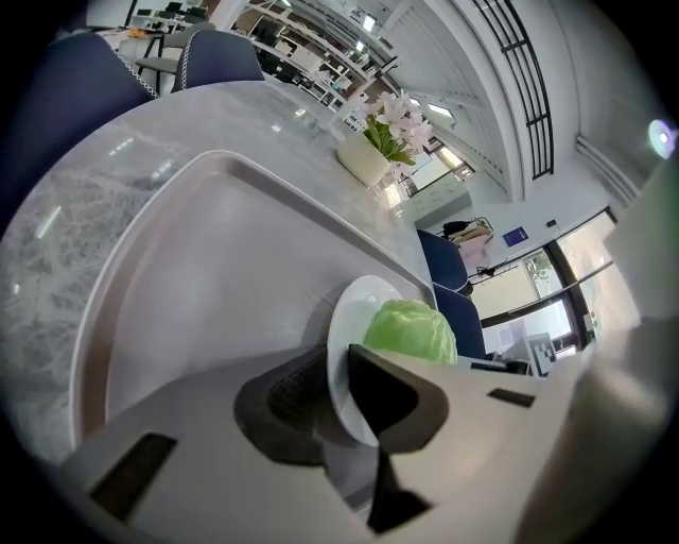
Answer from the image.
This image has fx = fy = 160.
Q1. The spot at (274, 340): less than 0.2 metres from camera?
A1. Yes.

Q2. hey which is further back, the spot at (484, 271) or the spot at (479, 206)
A2. spot at (479, 206)

Q3. i need the depth for the tray @ (213, 267)
Give it in m. Just the number.
A3. 0.09

